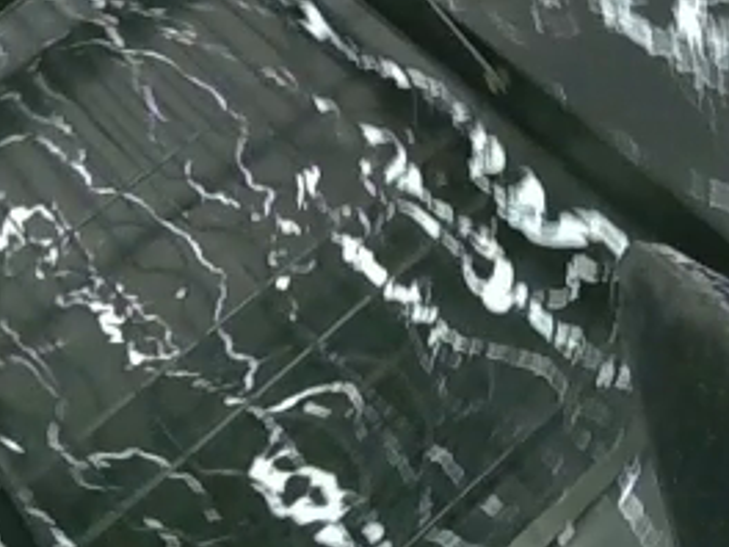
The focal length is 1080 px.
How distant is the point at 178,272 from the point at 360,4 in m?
0.182 meters
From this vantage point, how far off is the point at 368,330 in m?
0.498 meters
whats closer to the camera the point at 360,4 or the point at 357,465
The point at 357,465
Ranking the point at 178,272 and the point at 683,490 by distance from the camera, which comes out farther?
The point at 178,272
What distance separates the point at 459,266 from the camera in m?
0.506 meters
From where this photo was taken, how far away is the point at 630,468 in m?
0.457 meters
